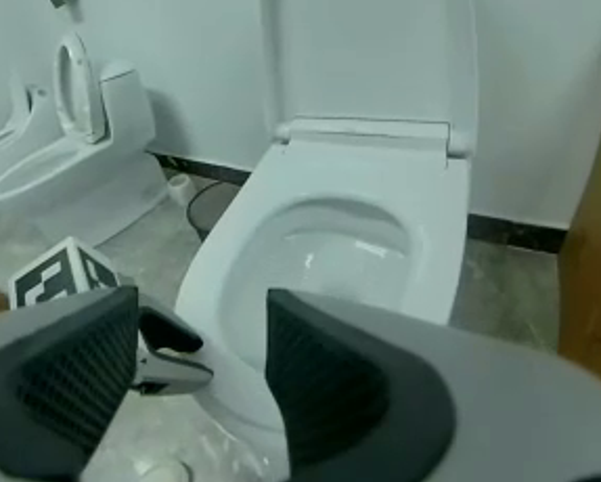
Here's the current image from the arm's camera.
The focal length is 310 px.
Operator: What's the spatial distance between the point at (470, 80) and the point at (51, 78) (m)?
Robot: 2.404 metres
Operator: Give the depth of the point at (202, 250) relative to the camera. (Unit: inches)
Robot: 18.8 inches
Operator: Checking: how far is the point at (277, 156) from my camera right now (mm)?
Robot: 633 millimetres
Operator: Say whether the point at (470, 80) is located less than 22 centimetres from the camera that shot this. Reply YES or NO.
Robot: NO
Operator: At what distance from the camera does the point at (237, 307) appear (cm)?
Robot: 50.6 centimetres
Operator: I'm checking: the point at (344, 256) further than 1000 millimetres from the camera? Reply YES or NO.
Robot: NO
